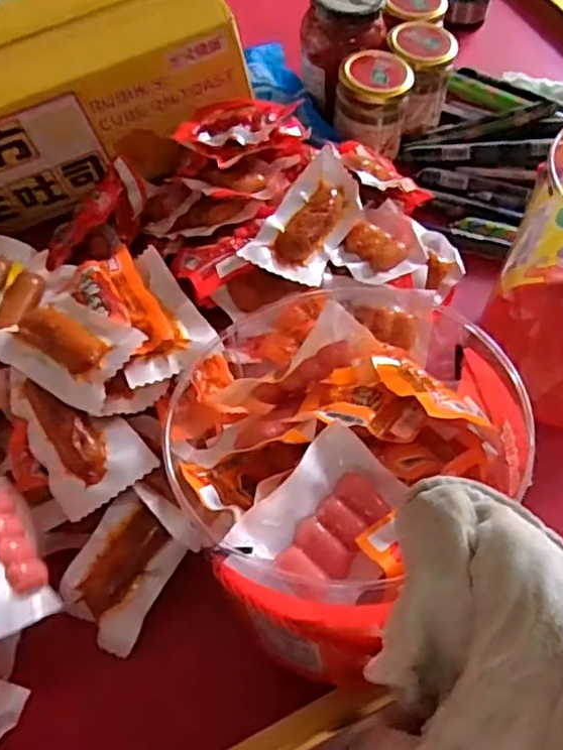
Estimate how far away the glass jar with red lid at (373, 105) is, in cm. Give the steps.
Endpoints: (383, 50), (362, 144)
Actual size ≈ 8.7 cm
Apparent size = √((383 − 362)² + (144 − 50)²) = 96 px
Focal length ≈ 650 px
Depth = focal length × actual size / apparent size = 650 × 8.7 / 96 = 58.9 cm
